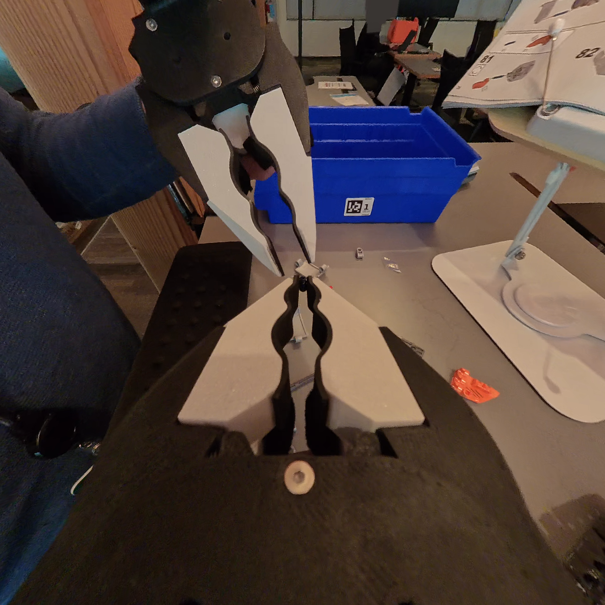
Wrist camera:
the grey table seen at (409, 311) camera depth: 0.296 m
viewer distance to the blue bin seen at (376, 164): 0.319 m
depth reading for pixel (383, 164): 0.321 m
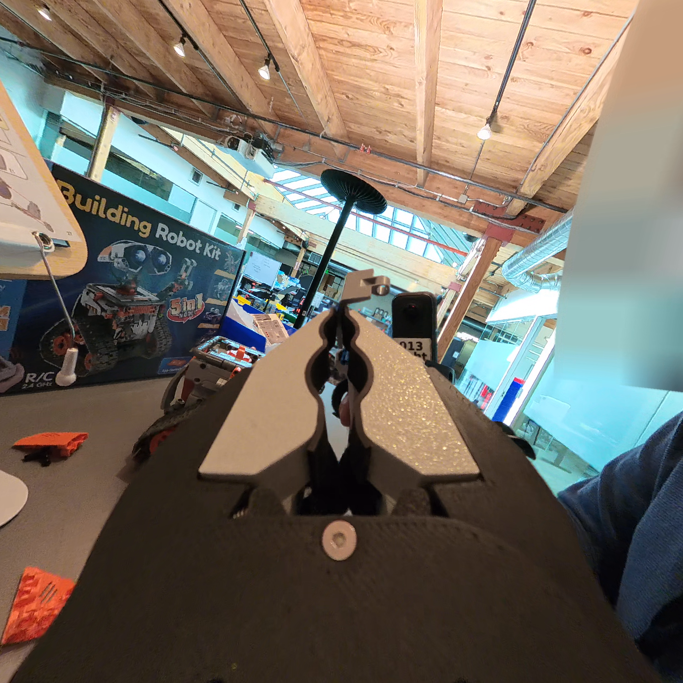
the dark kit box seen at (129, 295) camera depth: 0.344 m
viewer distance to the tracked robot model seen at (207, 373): 0.284 m
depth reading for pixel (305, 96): 3.493 m
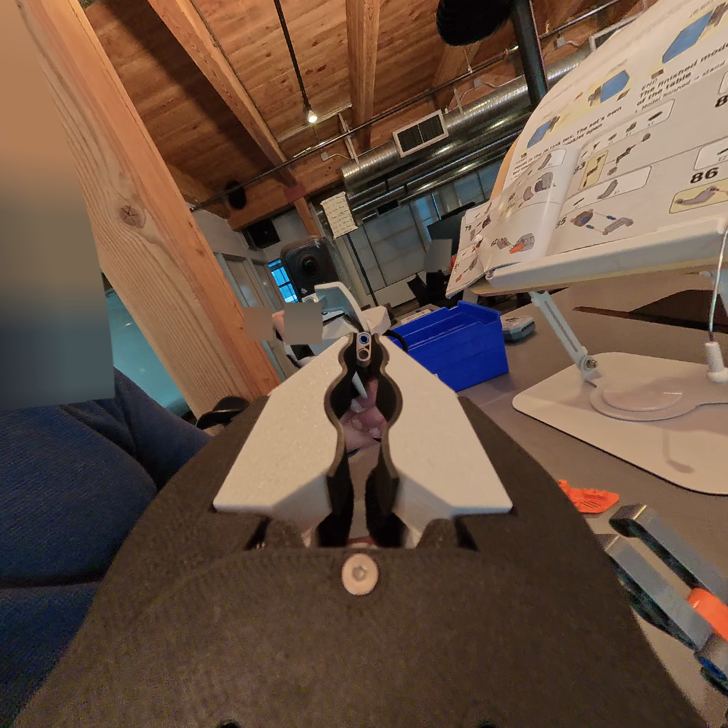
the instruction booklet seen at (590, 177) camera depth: 0.276 m
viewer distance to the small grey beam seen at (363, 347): 0.129 m
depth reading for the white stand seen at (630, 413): 0.303 m
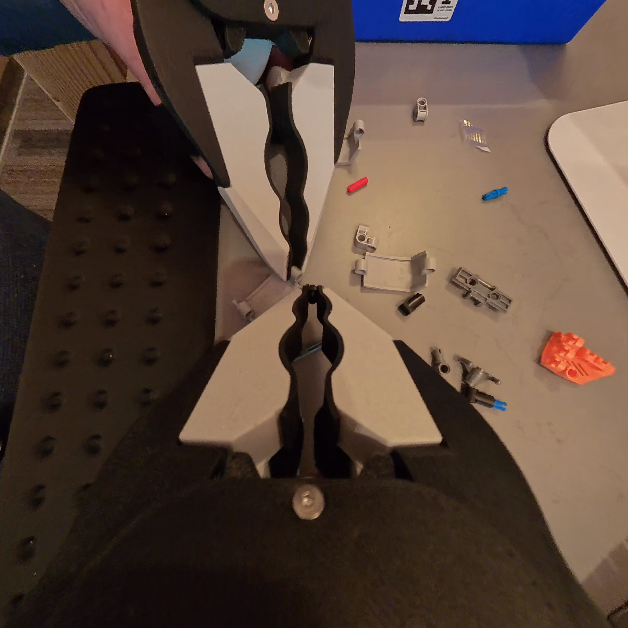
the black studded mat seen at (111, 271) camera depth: 0.154 m
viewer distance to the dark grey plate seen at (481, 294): 0.170 m
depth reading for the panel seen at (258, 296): 0.175 m
